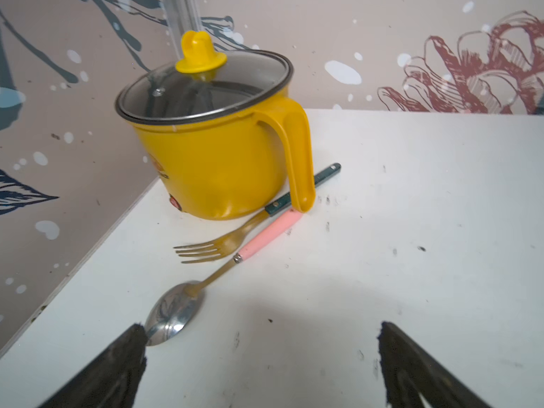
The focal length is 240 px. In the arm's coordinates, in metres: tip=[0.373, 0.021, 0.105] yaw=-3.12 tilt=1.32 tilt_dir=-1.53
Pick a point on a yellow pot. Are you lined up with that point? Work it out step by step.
Yellow pot: at (216, 150)
Going straight down, the gripper lands at: (275, 393)
Error right in the picture: about -0.036 m
Error up in the picture: about 0.133 m
Picture right, in the arm's axes = (cos(yaw), sin(yaw)) = (cos(-3.12), sin(-3.12)) = (-1.000, -0.022)
Picture up, in the arm's axes = (-sin(yaw), cos(yaw)) = (0.022, -1.000)
Move = error right * picture right + error up * picture up = -0.036 * (-1.000, -0.022) + 0.133 * (0.022, -1.000) = (0.039, -0.132) m
New position = tip + move = (0.373, 0.021) + (0.039, -0.132) = (0.412, -0.111) m
Length of the move = sqrt(0.039^2 + (-0.132)^2) = 0.138 m
Lined up (within 0.02 m)? 0.138 >= 0.02, so no
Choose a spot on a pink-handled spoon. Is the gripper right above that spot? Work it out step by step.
Pink-handled spoon: at (180, 311)
Going straight down, the gripper lands at: (275, 393)
Error right in the picture: about -0.078 m
Error up in the picture: about 0.054 m
Picture right, in the arm's axes = (cos(yaw), sin(yaw)) = (cos(-3.12), sin(-3.12)) = (-1.000, -0.022)
Picture up, in the arm's axes = (-sin(yaw), cos(yaw)) = (0.022, -1.000)
Move = error right * picture right + error up * picture up = -0.078 * (-1.000, -0.022) + 0.054 * (0.022, -1.000) = (0.079, -0.052) m
New position = tip + move = (0.373, 0.021) + (0.079, -0.052) = (0.452, -0.031) m
Length of the move = sqrt(0.079^2 + (-0.052)^2) = 0.095 m
Lined up (within 0.02 m)? 0.095 >= 0.02, so no
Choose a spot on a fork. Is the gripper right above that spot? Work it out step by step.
Fork: at (216, 242)
Going straight down, the gripper lands at: (275, 393)
Error right in the picture: about -0.054 m
Error up in the picture: about 0.119 m
Picture right, in the arm's axes = (cos(yaw), sin(yaw)) = (cos(-3.12), sin(-3.12)) = (-1.000, -0.022)
Picture up, in the arm's axes = (-sin(yaw), cos(yaw)) = (0.022, -1.000)
Move = error right * picture right + error up * picture up = -0.054 * (-1.000, -0.022) + 0.119 * (0.022, -1.000) = (0.057, -0.118) m
New position = tip + move = (0.373, 0.021) + (0.057, -0.118) = (0.430, -0.097) m
Length of the move = sqrt(0.057^2 + (-0.118)^2) = 0.131 m
Lined up (within 0.02 m)? 0.131 >= 0.02, so no
